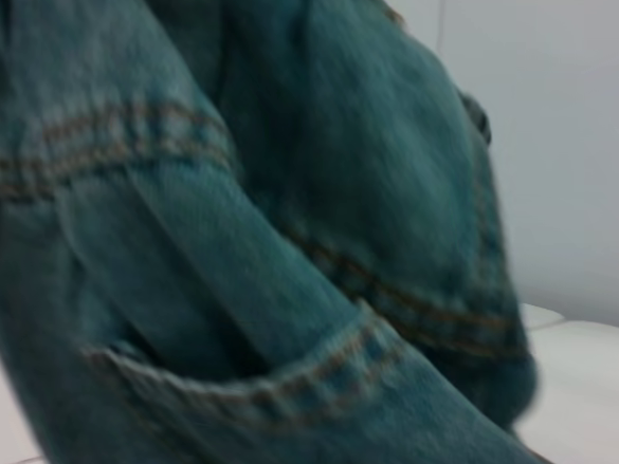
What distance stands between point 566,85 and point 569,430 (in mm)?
465

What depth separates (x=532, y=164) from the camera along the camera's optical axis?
793 mm

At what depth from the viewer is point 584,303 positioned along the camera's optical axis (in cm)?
74.0

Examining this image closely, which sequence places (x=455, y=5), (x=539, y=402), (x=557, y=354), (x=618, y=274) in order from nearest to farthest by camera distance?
(x=539, y=402), (x=557, y=354), (x=618, y=274), (x=455, y=5)

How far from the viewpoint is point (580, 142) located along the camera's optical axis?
747mm

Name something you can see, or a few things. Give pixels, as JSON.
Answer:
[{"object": "stitched pocket", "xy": [259, 384]}]

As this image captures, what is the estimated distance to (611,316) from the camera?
71.6 cm

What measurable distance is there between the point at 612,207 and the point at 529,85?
7.17 inches

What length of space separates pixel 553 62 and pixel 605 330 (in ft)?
1.044

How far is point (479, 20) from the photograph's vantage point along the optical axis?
0.842 meters

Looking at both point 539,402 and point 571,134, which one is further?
point 571,134

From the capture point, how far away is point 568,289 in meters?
0.756

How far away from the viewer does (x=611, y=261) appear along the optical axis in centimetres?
71.7

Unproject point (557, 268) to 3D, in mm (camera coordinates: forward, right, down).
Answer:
(766, 292, 44)

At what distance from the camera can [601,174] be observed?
729 millimetres

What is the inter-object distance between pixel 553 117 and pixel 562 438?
46.2 centimetres

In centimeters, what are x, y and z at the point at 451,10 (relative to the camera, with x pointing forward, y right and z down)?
(87.6, 19.0, -29.8)

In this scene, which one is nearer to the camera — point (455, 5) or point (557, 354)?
point (557, 354)
